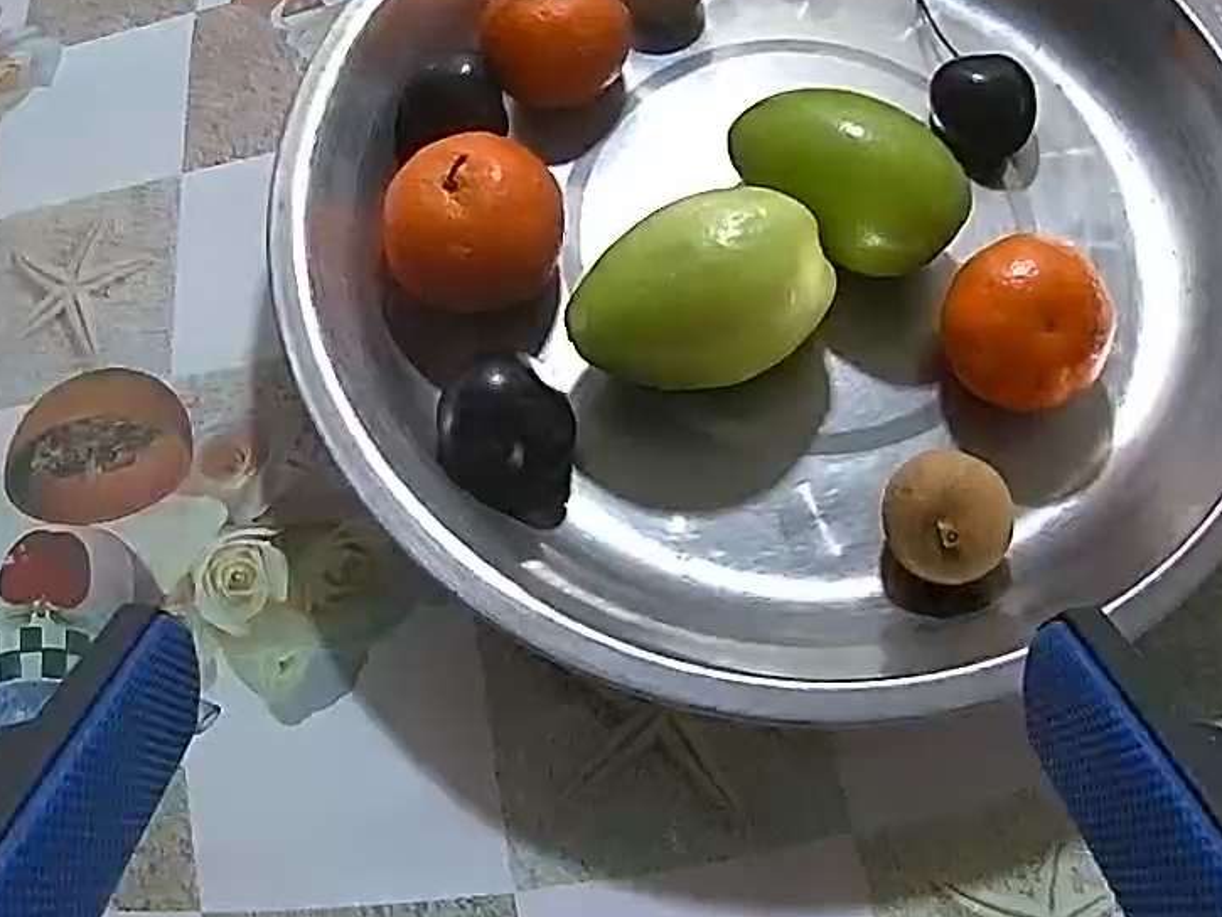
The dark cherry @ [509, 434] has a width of 3 cm.
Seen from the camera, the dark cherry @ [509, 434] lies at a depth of 20 cm.
